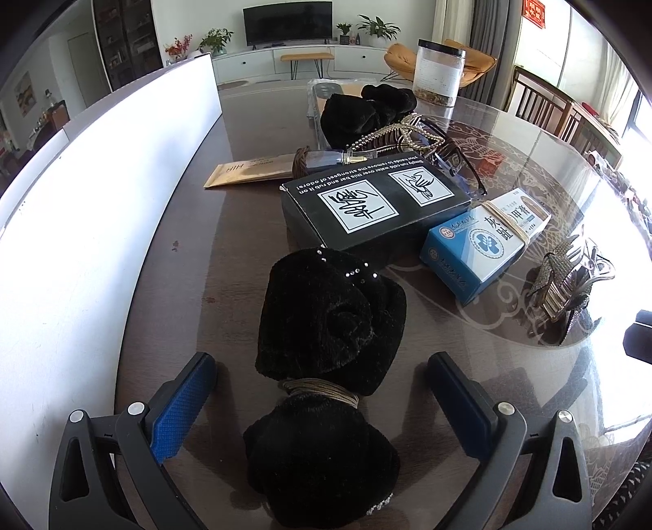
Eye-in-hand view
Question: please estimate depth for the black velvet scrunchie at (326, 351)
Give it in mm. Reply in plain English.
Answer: In this image, the depth of the black velvet scrunchie at (326, 351) is roughly 67 millimeters.

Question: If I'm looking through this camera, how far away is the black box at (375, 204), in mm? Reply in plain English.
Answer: The distance between the camera and the black box at (375, 204) comes out to 113 millimeters.

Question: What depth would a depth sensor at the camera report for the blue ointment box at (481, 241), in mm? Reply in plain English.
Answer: The distance between the camera and the blue ointment box at (481, 241) comes out to 113 millimeters.

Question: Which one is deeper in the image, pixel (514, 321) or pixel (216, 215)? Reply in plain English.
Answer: In this photo, of pixel (216, 215) and pixel (514, 321), the more distant one is pixel (216, 215).

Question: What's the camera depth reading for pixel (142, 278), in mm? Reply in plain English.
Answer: Measured from the camera, pixel (142, 278) is 132 millimeters away.

